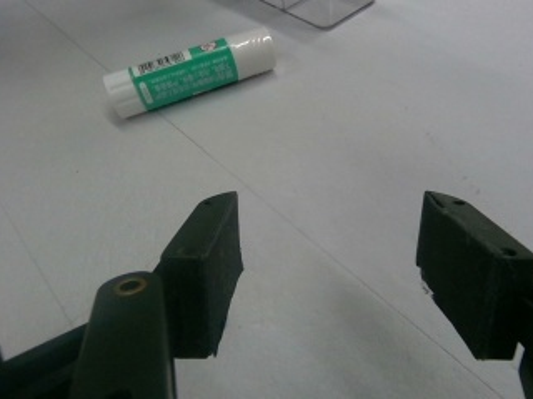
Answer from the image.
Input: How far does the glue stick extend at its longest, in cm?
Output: roughly 9.5 centimetres
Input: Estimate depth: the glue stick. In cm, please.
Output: roughly 19.8 centimetres
